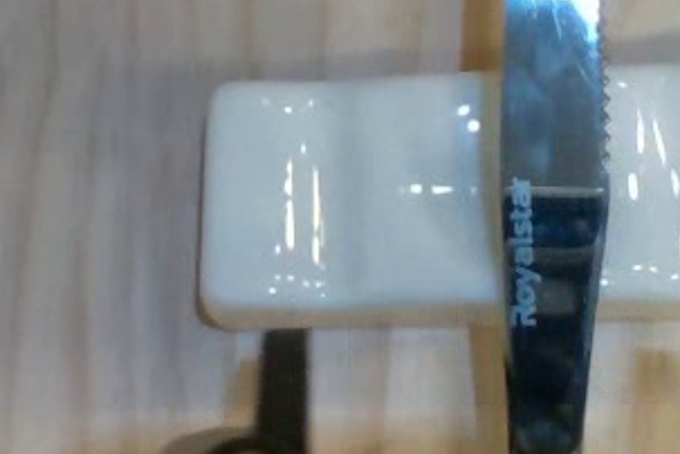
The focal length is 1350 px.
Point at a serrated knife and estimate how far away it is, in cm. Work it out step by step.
Location: (555, 43)
Endpoints: (503, 175), (607, 175)
Span in pixels = 607 - 503 = 104 px
Real span ≈ 1.7 cm
Distance from the camera = focal length · real span / span in pixels = 1350 · 1.7 / 104 = 22.1 cm
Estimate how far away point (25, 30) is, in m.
0.275
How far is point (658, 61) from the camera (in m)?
0.257
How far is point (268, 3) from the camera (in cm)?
27.0
